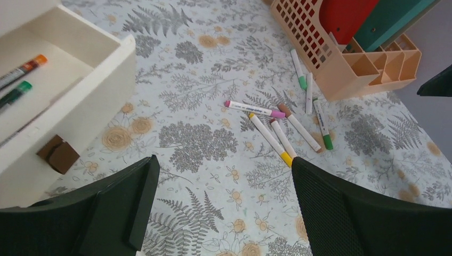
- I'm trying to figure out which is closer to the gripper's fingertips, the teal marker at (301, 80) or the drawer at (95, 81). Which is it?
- The drawer.
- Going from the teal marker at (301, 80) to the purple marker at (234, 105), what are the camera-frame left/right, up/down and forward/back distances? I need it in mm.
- Left 159 mm; down 70 mm; back 104 mm.
